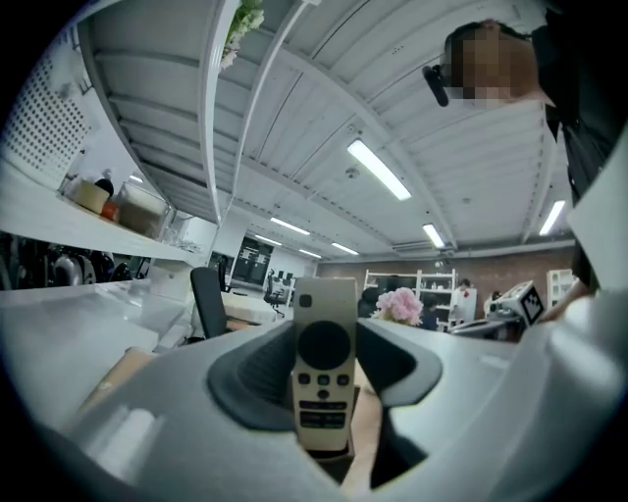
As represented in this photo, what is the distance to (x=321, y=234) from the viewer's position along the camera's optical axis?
4977mm

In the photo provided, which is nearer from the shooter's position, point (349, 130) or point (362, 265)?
point (349, 130)

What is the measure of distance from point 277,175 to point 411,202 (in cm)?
267.2

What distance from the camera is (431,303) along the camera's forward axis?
1.759 meters

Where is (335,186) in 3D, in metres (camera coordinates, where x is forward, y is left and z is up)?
(2.742, -0.251, 1.206)

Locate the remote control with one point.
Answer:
(323, 377)

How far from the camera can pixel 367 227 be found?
3.938 m

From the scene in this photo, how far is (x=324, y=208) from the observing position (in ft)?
10.470

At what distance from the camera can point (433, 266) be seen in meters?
4.000

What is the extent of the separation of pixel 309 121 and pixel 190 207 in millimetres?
1701

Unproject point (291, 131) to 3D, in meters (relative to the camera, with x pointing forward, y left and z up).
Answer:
(1.725, 0.423, 1.633)

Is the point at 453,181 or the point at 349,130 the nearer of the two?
the point at 349,130

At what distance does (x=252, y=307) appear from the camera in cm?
142.7

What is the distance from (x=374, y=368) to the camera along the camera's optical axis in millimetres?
80

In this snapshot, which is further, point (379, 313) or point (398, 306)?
point (379, 313)

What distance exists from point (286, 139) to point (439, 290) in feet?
15.684

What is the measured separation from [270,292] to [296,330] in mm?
3937

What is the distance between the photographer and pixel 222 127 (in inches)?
28.85
